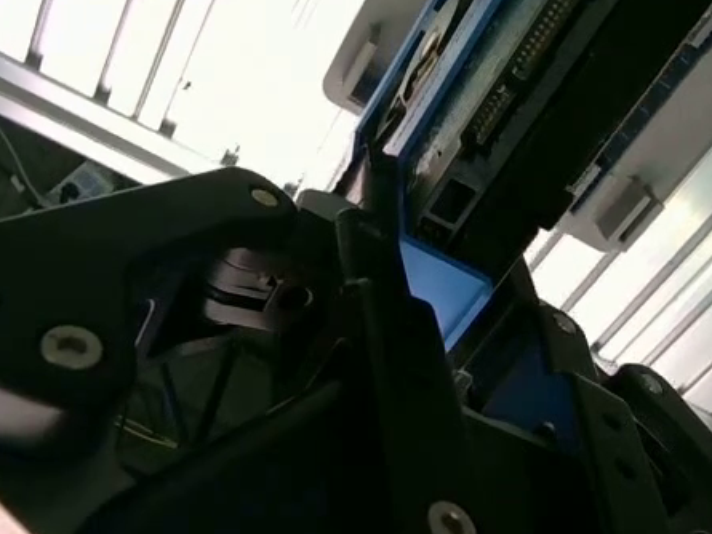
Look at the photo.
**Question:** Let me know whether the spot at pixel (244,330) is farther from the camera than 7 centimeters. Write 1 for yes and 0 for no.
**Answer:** 1

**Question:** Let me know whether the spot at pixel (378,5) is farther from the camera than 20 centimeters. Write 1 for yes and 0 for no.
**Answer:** 1

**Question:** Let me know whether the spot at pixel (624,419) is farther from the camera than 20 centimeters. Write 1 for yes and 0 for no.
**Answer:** 0

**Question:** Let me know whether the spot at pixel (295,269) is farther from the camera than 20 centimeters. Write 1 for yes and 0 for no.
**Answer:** 0

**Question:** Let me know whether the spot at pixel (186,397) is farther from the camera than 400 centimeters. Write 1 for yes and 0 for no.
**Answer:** 0

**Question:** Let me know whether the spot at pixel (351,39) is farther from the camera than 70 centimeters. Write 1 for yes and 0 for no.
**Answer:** 0

